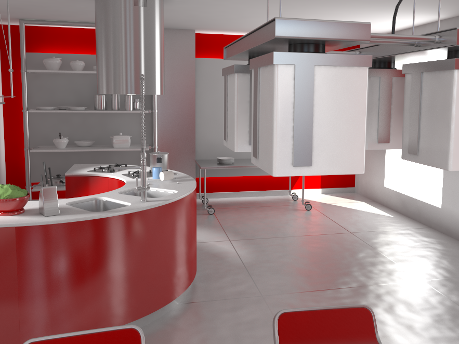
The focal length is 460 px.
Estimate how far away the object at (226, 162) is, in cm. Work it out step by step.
Opposite edges: (216, 162), (234, 162)
Actual size ≈ 24.8 cm
Size in pixels = 234 - 216 = 18 px
Depth = focal length · actual size / size in pixels = 460 · 24.8 / 18 = 633.8 cm
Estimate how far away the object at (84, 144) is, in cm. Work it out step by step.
Opposite edges: (74, 142), (94, 142)
Actual size ≈ 28.7 cm
Size in pixels = 94 - 74 = 20 px
Depth = focal length · actual size / size in pixels = 460 · 28.7 / 20 = 660.1 cm
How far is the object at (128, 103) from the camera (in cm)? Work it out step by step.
Opposite edges: (128, 94), (128, 110)
Actual size ≈ 22.0 cm
Size in pixels = 110 - 94 = 16 px
Depth = focal length · actual size / size in pixels = 460 · 22.0 / 16 = 632.5 cm
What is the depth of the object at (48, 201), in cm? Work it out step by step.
Opposite edges: (49, 186), (49, 216)
Actual size ≈ 19.2 cm
Size in pixels = 216 - 186 = 30 px
Depth = focal length · actual size / size in pixels = 460 · 19.2 / 30 = 294.4 cm
